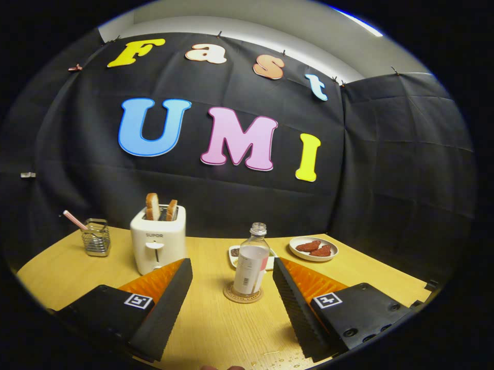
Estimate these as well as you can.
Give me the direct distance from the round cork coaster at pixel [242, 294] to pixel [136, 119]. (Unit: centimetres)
79.7 cm

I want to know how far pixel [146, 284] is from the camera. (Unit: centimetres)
8.1 cm

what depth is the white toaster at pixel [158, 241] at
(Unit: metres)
0.293 m

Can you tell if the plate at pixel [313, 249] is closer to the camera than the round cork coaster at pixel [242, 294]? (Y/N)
N

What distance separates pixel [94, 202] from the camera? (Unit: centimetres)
49.3 cm

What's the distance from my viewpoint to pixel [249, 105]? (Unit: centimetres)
76.7 cm

